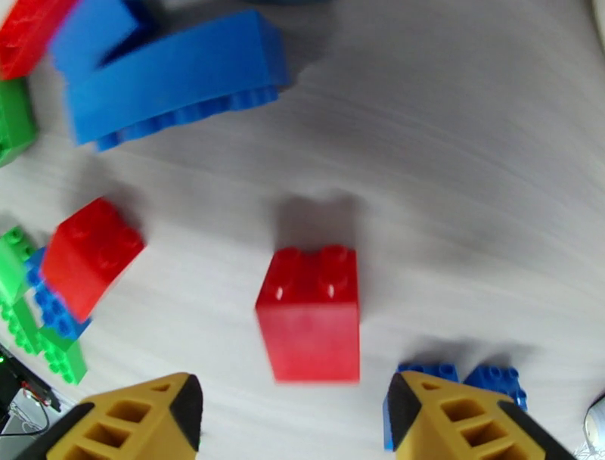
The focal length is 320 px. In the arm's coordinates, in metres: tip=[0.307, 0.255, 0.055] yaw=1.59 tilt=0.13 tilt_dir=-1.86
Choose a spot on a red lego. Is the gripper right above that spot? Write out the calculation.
Red lego: pixel (307, 304)
Spot straight below the gripper: (310, 366)
Gap right in the image: about -0.002 m
Gap up in the image: about 0.026 m
Image right, in the arm's axes = (cos(yaw), sin(yaw)) = (cos(1.59), sin(1.59)) = (-0.019, 1.000)
Image up, in the arm's axes = (-sin(yaw), cos(yaw)) = (-1.000, -0.019)
Move = gap right * image right + gap up * image up = -0.002 * (-0.019, 1.000) + 0.026 * (-1.000, -0.019) = (-0.026, -0.002) m
New position = tip + move = (0.307, 0.255) + (-0.026, -0.002) = (0.281, 0.253) m
Distance to move = sqrt((-0.026)^2 + (-0.002)^2) = 0.026 m
Lined up (within 0.02 m)? 0.026 >= 0.02, so no
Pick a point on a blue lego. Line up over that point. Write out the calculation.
Blue lego: pixel (223, 64)
Spot straight below the gripper: (310, 366)
Gap right in the image: about -0.019 m
Gap up in the image: about 0.090 m
Image right, in the arm's axes = (cos(yaw), sin(yaw)) = (cos(1.59), sin(1.59)) = (-0.019, 1.000)
Image up, in the arm's axes = (-sin(yaw), cos(yaw)) = (-1.000, -0.019)
Move = gap right * image right + gap up * image up = -0.019 * (-0.019, 1.000) + 0.090 * (-1.000, -0.019) = (-0.090, -0.021) m
New position = tip + move = (0.307, 0.255) + (-0.090, -0.021) = (0.217, 0.234) m
Distance to move = sqrt((-0.090)^2 + (-0.021)^2) = 0.092 m
Lined up to begin with (within 0.02 m)? 0.092 >= 0.02, so no
